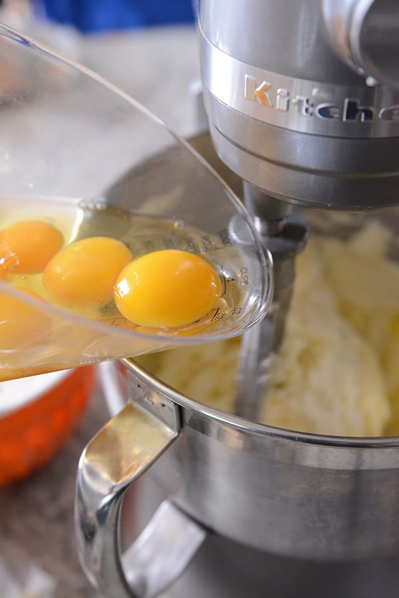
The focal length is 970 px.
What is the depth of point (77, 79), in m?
0.37
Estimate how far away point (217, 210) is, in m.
0.38
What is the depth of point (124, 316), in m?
0.35
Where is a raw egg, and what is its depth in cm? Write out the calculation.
Location: (166, 289)
Opposite edges: (114, 295), (221, 283)
Span in pixels = sqrt((221 - 114)**2 + (295 - 283)**2) = 108 px
Physical span ~ 3.9 cm
Depth = focal length * physical span / span in pixels = 970 * 3.9 / 108 = 35.0 cm
